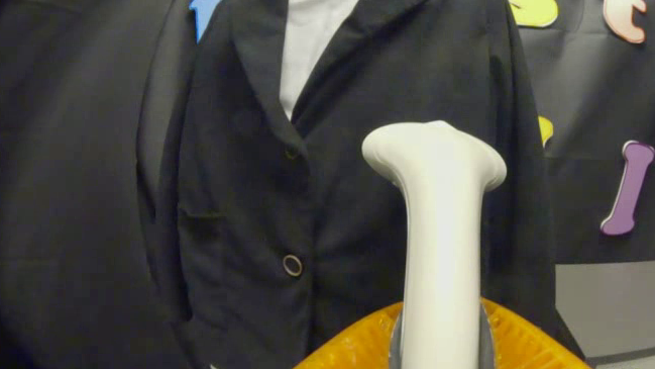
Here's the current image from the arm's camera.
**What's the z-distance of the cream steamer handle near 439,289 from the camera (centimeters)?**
Around 10.7 cm.

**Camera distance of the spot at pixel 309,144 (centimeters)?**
Around 32.5 cm.

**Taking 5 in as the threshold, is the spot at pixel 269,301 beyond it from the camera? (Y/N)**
Y.

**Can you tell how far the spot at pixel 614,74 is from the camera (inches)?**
Around 21.9 in.

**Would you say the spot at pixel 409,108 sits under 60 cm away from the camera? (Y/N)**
Y.

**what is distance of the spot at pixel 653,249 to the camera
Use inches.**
Around 21.6 in.

